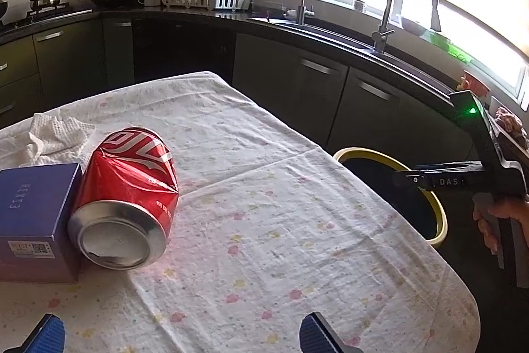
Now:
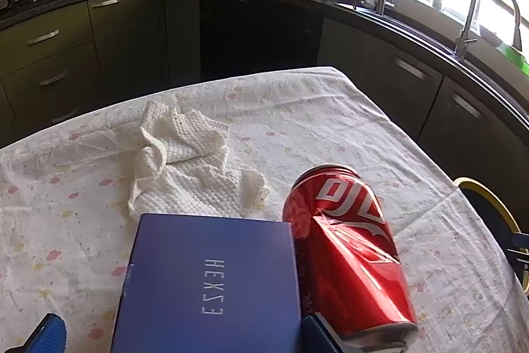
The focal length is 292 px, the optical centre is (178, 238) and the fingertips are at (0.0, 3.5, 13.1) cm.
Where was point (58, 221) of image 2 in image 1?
out of view
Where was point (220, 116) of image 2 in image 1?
[92, 120]
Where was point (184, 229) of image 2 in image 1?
[18, 173]
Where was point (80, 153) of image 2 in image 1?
out of view
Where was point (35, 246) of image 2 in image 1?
out of view
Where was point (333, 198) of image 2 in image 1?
[115, 142]
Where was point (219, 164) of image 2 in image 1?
[77, 150]
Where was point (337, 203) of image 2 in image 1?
[117, 145]
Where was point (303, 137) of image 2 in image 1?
[156, 126]
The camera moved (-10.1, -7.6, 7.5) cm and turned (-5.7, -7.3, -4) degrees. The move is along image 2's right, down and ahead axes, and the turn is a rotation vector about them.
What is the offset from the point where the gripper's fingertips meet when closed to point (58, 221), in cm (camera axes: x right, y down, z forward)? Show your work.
Same point in image 1: out of view, so can't triangulate
Depth by eye ≈ 21.3 cm
Right of the camera ≈ -9.3 cm
Down from the camera ≈ -1.3 cm
Offset = (right, down, depth) - fingertips = (-9.3, -1.3, 21.3) - (0.0, 3.5, 13.1) = (-9.3, -4.8, 8.2) cm
Between the fingers? no
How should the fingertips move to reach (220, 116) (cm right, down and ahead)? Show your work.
Same point in image 1: (92, 120)
Lens distortion: too large to triangulate
Depth by eye ≈ 27.5 cm
Right of the camera ≈ 4.3 cm
Down from the camera ≈ -12.4 cm
Offset = (right, down, depth) - fingertips = (4.3, -12.4, 27.5) - (0.0, 3.5, 13.1) = (4.3, -15.9, 14.4) cm
Between the fingers? no
